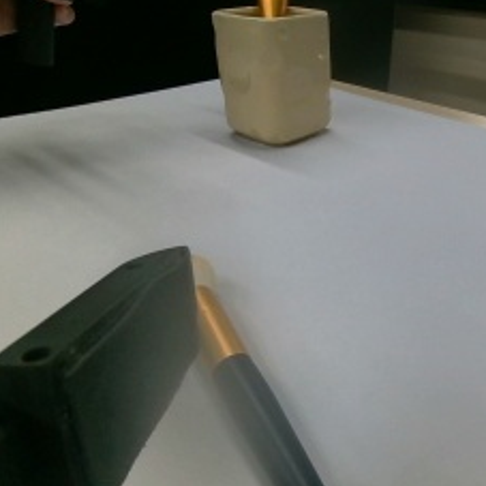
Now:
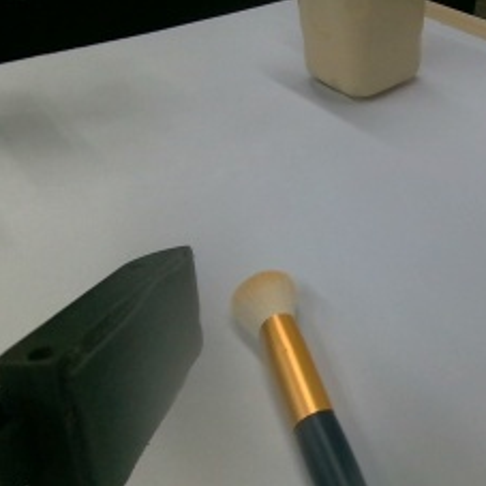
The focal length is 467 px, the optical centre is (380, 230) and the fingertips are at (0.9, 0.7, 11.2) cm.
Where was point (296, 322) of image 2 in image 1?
[216, 295]
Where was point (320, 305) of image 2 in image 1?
[245, 295]
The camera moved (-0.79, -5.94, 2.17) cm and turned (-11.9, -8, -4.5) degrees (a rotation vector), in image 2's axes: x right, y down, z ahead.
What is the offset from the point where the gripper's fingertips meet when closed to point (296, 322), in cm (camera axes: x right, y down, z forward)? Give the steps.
Match in image 1: (216, 295)
Lens distortion: small
Corrected for the turn = (216, 295) rotated by (11.9, 8, 4.5) degrees = (286, 187)
Disparity in y = 187 - 322 = -135 px
Pixels from centre = 187 - 230 = -43 px
Depth = (focal length · move down - pixels from centre · move ahead) / disparity = (467 · (-5.94) - (-43) · 2.17) / (-135) = (-2773.98 - (-93.31)) / (-135) = -2680.67 / (-135) = 19.9 cm
Right of the camera = (x - centre x) · depth / focal length = (296 - 380) · 19.9 / 467 = -3.6 cm
Down from the camera = (y - centre y) · depth / focal length = (322 - 230) · 19.9 / 467 = 3.9 cm
From the fingertips = (right, down, depth) - fingertips = (-3.6, 3.9, 19.9) - (0.9, 0.7, 11.2) = (-4.5, 3.2, 8.7) cm
If I closed now, would that point be between the fingertips? no
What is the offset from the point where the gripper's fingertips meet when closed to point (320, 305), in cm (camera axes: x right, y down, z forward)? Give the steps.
Match in image 1: (245, 295)
Lens distortion: small
Corrected for the turn = (245, 295) rotated by (11.9, 8, 4.5) degrees = (313, 189)
Disparity in y = 189 - 305 = -116 px
Pixels from centre = 189 - 230 = -41 px
Depth = (focal length · move down - pixels from centre · move ahead) / disparity = (467 · (-5.94) - (-41) · 2.17) / (-116) = (-2773.98 - (-88.97)) / (-116) = -2685.01 / (-116) = 23.1 cm
Right of the camera = (x - centre x) · depth / focal length = (320 - 380) · 23.1 / 467 = -3.0 cm
Down from the camera = (y - centre y) · depth / focal length = (305 - 230) · 23.1 / 467 = 3.7 cm
From the fingertips = (right, down, depth) - fingertips = (-3.0, 3.7, 23.1) - (0.9, 0.7, 11.2) = (-3.9, 3.0, 11.9) cm
If I closed now, would that point be between the fingertips? no
